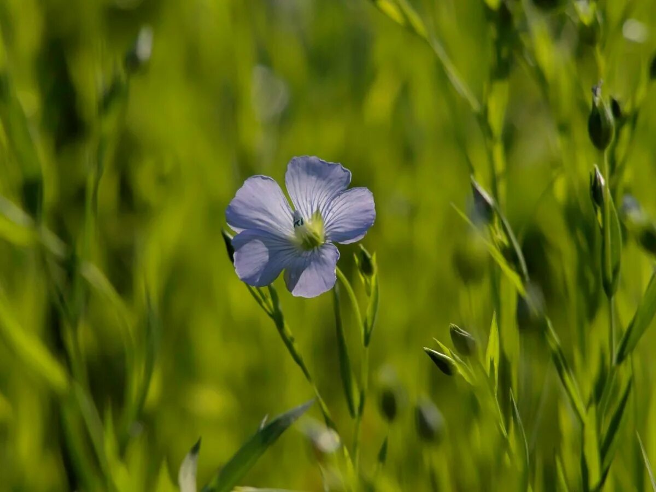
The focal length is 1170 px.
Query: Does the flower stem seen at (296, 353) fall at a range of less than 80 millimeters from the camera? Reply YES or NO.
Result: NO
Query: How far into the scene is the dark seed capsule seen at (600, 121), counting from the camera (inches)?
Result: About 7.5 inches
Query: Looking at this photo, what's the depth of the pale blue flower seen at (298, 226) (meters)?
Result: About 0.189 meters
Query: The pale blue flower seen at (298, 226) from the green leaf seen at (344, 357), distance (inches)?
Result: About 0.9 inches
